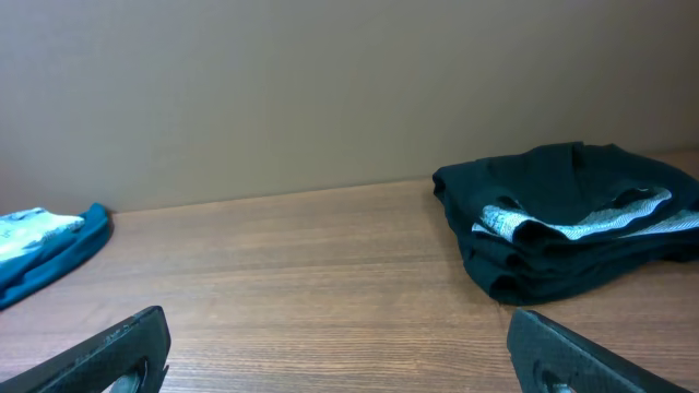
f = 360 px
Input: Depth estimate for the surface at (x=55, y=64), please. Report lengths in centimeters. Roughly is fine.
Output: about 59 cm
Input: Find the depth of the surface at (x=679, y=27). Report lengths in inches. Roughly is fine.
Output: about 18 in
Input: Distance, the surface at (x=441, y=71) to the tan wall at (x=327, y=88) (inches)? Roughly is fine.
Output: about 7 in
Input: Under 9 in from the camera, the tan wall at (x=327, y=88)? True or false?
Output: false
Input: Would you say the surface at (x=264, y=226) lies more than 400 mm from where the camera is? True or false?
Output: true
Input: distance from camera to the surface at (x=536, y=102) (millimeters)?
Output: about 533 mm
